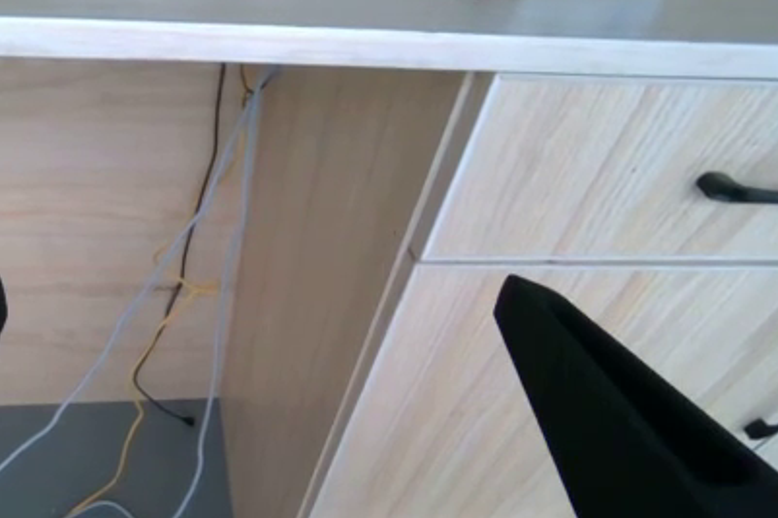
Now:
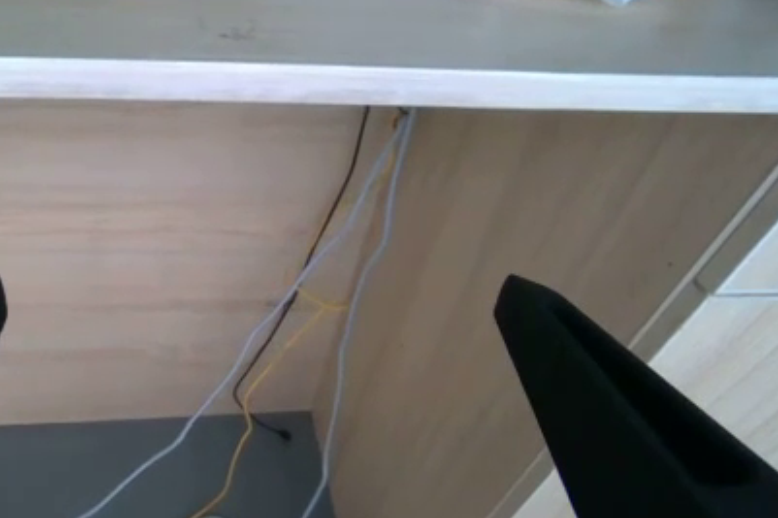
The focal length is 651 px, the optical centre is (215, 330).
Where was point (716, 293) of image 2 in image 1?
[421, 261]
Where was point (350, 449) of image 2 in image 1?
[236, 434]
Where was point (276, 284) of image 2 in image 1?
[160, 267]
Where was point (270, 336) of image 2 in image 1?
[163, 321]
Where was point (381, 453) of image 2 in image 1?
[252, 437]
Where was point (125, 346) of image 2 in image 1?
[17, 329]
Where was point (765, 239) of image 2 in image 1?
[448, 202]
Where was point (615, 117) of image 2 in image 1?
[367, 84]
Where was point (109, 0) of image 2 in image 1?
out of view
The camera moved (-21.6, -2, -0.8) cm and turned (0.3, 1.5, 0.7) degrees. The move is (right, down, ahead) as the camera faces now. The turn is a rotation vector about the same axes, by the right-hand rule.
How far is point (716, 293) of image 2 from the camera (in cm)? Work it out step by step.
Match in image 1: (421, 261)
Lens distortion: small
Corrected for the turn = (421, 261) rotated by (-0.3, -1.5, -0.7) degrees = (401, 263)
Disparity in x = 401 − 716 = -315 px
Pixels from centre = 401 − 215 = 186 px
Depth = (focal length × move right − pixels from centre × move ahead) ÷ disparity = (651 × (-21.6) − 186 × (-0.8)) ÷ (-315) = (-14061.6 − (-148.8)) ÷ (-315) = -13912.8 ÷ (-315) = 44.2 cm
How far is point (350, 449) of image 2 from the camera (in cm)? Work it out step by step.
Match in image 1: (236, 434)
Lens distortion: small
Corrected for the turn = (236, 434) rotated by (-0.3, -1.5, -0.7) degrees = (220, 437)
Disparity in x = 220 − 350 = -130 px
Pixels from centre = 220 − 215 = 5 px
Depth = (focal length × move right − pixels from centre × move ahead) ÷ disparity = (651 × (-21.6) − 5 × (-0.8)) ÷ (-130) = (-14061.6 − (-4)) ÷ (-130) = -14057.6 ÷ (-130) = 108.1 cm
